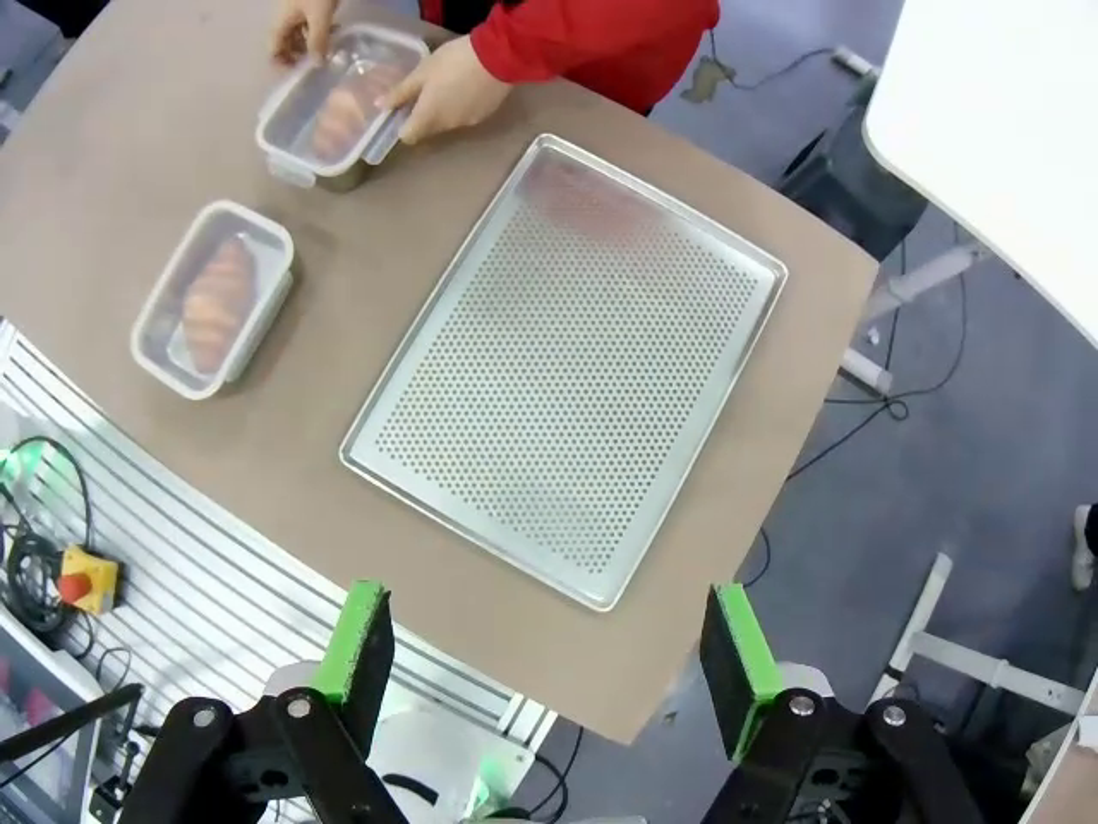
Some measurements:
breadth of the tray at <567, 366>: 12.2in
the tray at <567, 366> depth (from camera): 24.0in
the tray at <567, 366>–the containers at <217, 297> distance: 14.6in
